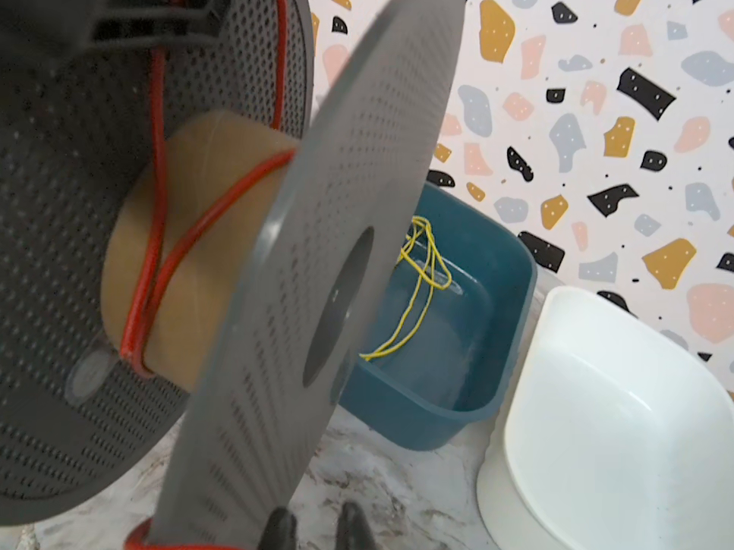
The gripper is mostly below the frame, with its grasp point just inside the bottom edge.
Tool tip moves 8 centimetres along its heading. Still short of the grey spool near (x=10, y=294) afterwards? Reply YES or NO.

NO

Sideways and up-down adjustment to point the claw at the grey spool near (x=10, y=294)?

Roughly 7.1 centimetres to the left and 2.1 centimetres up.

